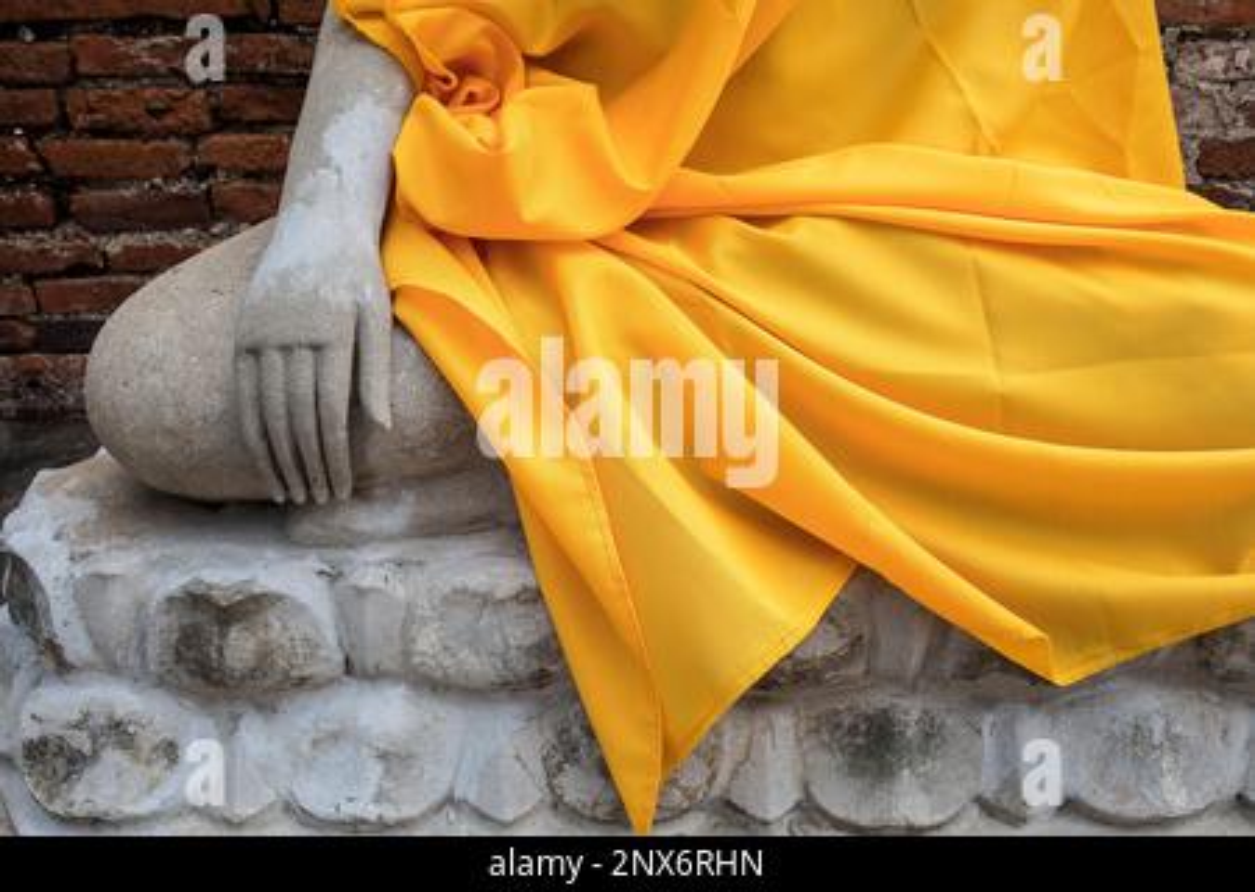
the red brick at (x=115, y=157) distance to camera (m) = 4.091
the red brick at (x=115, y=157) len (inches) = 10.2
